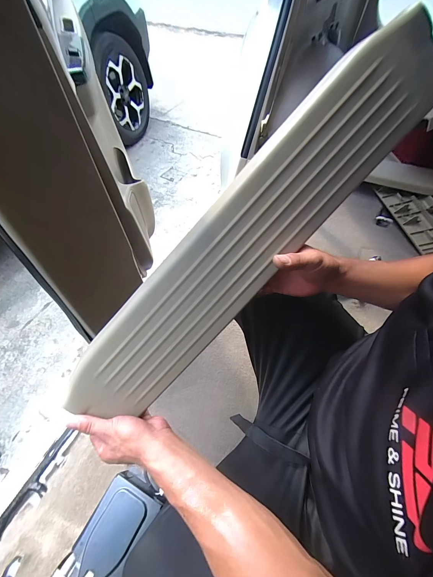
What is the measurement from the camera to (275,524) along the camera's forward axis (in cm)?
25.5

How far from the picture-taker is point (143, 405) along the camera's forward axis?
0.352 meters

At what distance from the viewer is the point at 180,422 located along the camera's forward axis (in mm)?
608

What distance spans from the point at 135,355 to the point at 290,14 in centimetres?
105.9

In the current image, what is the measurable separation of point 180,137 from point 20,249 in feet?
7.208

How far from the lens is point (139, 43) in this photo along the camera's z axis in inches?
76.88

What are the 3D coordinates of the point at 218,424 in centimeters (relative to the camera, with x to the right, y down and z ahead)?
(0.8, 34.8, 60.5)

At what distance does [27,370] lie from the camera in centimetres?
128.4

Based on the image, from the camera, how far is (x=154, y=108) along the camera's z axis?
7.222 feet

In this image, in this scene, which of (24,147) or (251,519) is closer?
(251,519)

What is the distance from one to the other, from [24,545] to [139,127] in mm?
2446

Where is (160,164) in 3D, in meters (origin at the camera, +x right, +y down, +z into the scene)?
(-0.436, -0.984, 2.034)

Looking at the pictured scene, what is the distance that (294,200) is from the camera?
31.6cm

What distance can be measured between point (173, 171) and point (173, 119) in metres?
0.617

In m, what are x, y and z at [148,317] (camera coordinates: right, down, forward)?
(-0.089, 0.040, 0.326)

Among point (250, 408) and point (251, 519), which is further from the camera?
point (250, 408)

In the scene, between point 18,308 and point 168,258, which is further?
point 18,308

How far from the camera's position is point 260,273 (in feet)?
1.084

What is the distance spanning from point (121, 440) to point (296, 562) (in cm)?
23.3

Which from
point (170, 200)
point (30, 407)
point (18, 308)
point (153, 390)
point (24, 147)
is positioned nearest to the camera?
point (153, 390)

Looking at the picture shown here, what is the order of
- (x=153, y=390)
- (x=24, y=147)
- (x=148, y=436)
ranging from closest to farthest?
(x=148, y=436), (x=153, y=390), (x=24, y=147)

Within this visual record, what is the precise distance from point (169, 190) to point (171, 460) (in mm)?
1896

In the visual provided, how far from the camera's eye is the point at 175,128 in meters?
2.240
